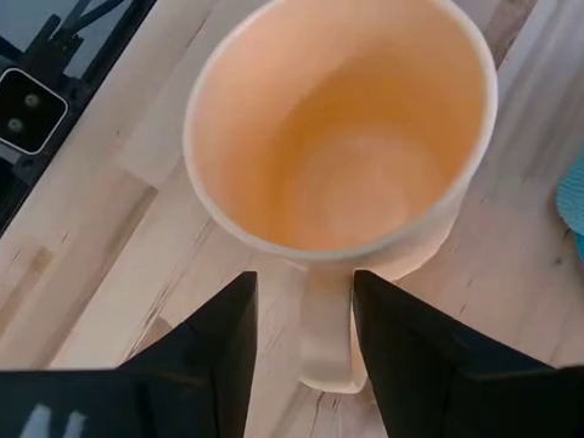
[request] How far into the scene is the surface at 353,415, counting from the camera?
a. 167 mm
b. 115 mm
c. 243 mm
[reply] a.
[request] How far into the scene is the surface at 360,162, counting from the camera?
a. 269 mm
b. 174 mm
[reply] b.
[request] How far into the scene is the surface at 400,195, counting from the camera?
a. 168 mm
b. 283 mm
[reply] a.
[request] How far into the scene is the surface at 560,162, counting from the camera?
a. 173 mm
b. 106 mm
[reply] a.
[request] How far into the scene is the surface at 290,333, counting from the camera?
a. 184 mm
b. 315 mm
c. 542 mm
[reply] a.
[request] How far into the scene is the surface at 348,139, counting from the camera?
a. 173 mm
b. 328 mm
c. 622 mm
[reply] a.
